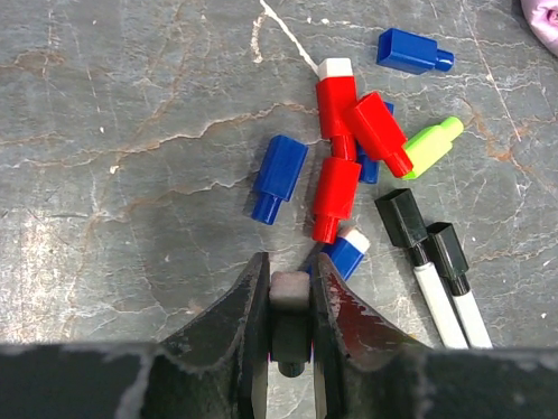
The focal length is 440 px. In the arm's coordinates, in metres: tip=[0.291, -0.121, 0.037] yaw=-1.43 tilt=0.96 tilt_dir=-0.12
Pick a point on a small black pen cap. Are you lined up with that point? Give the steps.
Small black pen cap: pixel (444, 249)
Going straight down, the gripper lands at: (268, 257)
Gap right in the picture ≈ 0.075 m
Gap up in the picture ≈ 0.001 m
Picture right, in the arm's axes = (cos(yaw), sin(yaw)) = (cos(-1.43), sin(-1.43)) = (0.140, -0.990)
Picture up, in the arm's axes = (-sin(yaw), cos(yaw)) = (0.990, 0.140)
Move = gap right × picture right + gap up × picture up = 0.075 × (0.140, -0.990) + 0.001 × (0.990, 0.140) = (0.011, -0.074) m
New position = tip + move = (0.291, -0.121) + (0.011, -0.074) = (0.302, -0.195) m
Distance to move = √(0.011² + (-0.074)²) = 0.075 m
Lined up (within 0.02 m)? 0.075 ≥ 0.02, so no
